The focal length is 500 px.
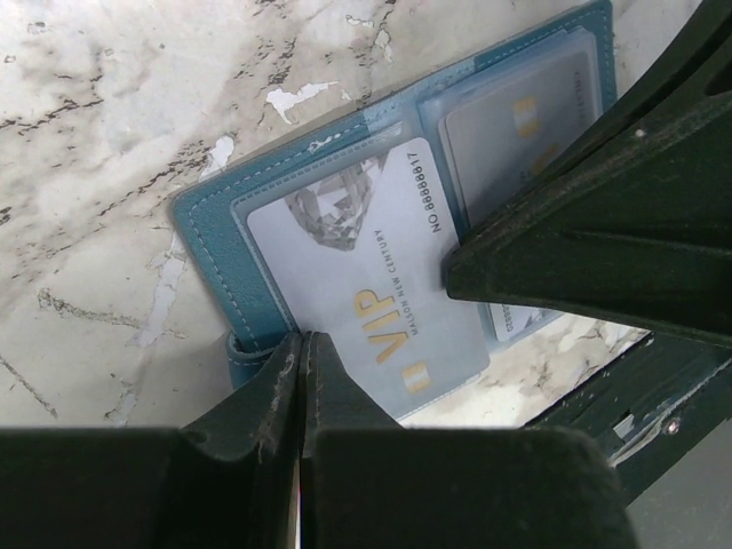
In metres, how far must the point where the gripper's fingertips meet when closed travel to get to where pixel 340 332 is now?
0.012

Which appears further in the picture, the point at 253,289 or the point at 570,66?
the point at 570,66

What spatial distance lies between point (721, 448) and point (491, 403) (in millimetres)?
269

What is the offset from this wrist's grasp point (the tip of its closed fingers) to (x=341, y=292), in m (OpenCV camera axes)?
(0.010, -0.015, 0.002)

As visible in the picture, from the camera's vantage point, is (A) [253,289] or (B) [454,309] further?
(B) [454,309]

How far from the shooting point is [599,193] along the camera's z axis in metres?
0.124

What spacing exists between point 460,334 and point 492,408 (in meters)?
0.065

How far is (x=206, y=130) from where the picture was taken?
0.123 meters

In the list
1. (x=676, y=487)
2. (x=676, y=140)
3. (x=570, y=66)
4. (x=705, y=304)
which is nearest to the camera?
(x=676, y=140)

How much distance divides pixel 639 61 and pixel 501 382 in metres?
0.140

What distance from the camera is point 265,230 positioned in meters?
0.135

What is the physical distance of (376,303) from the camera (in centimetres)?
15.6

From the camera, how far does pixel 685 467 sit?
356 millimetres

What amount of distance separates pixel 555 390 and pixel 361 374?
0.412ft

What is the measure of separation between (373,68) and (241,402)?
0.100 meters

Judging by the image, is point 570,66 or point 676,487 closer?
point 570,66

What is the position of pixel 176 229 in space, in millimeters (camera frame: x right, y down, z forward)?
(-49, -12, 126)

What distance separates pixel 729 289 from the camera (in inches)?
5.14

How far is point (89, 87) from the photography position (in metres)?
0.106

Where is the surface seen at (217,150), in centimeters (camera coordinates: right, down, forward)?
(-3.8, -3.2, 12.6)

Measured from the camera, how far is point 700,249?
0.393 ft

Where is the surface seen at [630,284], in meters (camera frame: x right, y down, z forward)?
(0.070, 0.003, 0.136)

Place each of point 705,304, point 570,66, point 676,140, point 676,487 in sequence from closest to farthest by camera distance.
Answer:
point 676,140
point 705,304
point 570,66
point 676,487

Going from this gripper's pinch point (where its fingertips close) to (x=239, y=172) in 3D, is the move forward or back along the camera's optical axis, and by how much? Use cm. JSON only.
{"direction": "back", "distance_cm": 2.0}

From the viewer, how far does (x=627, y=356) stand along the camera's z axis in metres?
0.272

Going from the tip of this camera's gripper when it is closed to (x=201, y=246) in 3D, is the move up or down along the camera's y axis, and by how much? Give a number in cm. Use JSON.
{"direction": "up", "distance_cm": 2.8}

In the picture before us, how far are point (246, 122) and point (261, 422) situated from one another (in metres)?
0.081
